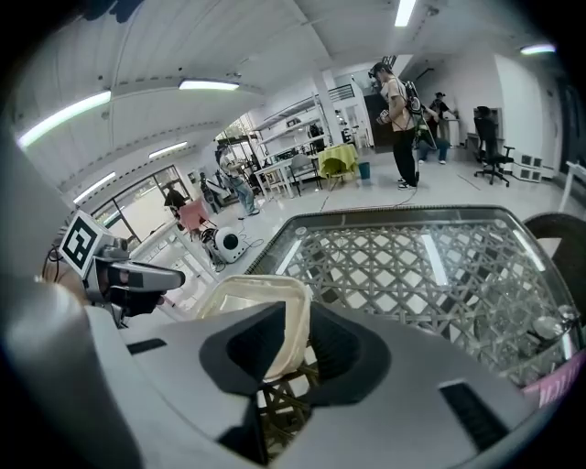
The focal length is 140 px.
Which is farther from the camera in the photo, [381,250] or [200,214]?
[200,214]

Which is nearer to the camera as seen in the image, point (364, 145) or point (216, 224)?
point (216, 224)

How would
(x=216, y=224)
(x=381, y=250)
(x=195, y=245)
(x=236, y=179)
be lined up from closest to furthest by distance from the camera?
(x=381, y=250) < (x=236, y=179) < (x=195, y=245) < (x=216, y=224)

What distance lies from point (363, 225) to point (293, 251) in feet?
0.57

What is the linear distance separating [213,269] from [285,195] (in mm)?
2178

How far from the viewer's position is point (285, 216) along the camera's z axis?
2.12 m

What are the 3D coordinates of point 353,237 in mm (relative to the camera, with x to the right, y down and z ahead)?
(124, 5, 284)

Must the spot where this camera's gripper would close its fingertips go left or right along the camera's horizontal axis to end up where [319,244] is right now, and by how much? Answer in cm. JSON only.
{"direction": "right", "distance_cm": 5.9}

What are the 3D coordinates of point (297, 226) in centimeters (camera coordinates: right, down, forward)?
(0.3, -2.5, 39.3)

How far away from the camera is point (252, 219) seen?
2.58 meters

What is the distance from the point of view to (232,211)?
3810 mm

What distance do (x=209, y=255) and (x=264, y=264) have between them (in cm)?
166.1

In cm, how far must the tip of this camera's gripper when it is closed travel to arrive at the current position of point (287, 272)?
17.2

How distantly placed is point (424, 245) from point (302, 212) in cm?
188.6

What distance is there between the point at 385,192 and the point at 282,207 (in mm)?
1697

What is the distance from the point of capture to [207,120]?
278.4 centimetres

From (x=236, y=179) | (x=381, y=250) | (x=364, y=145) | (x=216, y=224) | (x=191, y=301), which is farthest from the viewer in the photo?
(x=364, y=145)

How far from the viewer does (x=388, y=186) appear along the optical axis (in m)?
1.78

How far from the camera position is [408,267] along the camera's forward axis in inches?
7.18

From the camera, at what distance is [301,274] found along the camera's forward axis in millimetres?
259

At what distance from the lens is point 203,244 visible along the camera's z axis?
149.2 centimetres

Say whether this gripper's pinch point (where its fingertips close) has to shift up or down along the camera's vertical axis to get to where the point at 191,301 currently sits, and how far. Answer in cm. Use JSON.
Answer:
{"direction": "down", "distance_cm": 76.6}

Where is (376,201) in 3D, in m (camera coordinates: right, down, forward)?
(1.013, -0.432, 1.570)

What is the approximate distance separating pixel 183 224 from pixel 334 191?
128.57 inches

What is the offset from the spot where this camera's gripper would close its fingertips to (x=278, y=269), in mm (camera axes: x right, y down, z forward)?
(-31, 22, 186)

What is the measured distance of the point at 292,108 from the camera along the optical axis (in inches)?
92.17

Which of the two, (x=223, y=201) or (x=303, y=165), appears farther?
(x=223, y=201)
